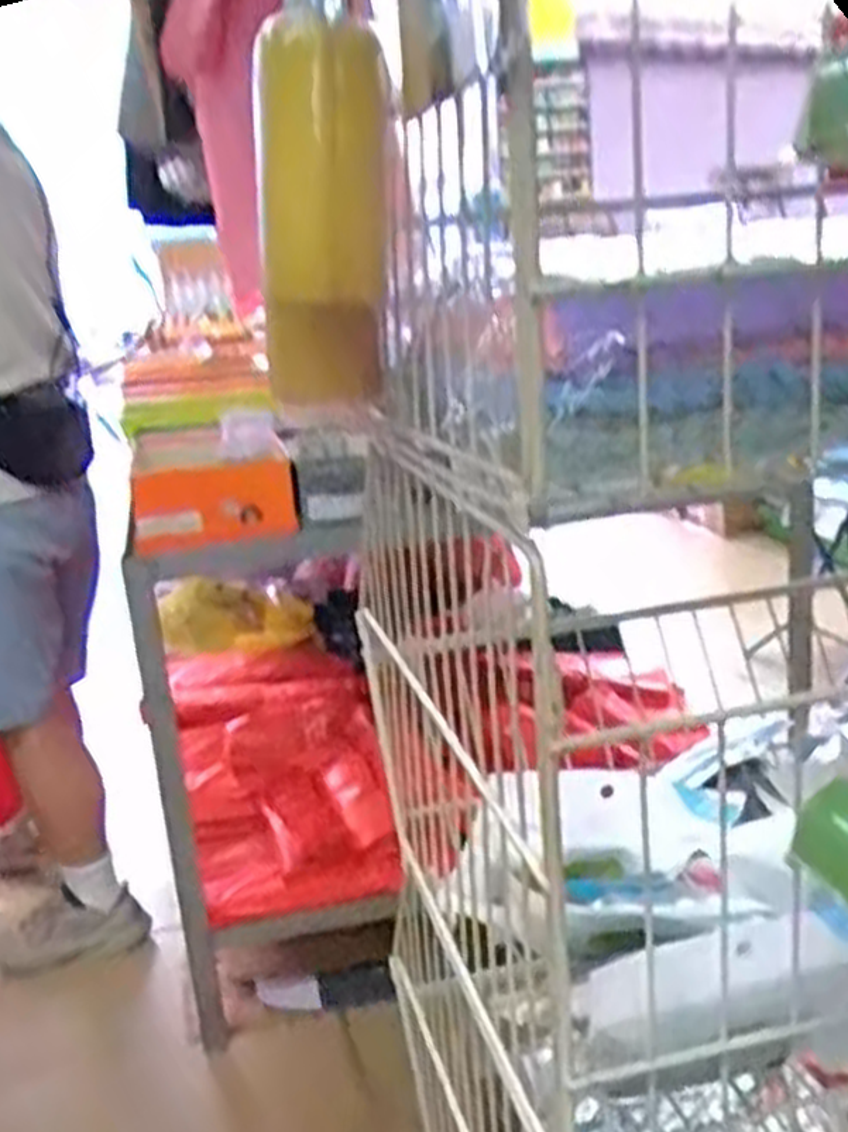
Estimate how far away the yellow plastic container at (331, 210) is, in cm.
50.5
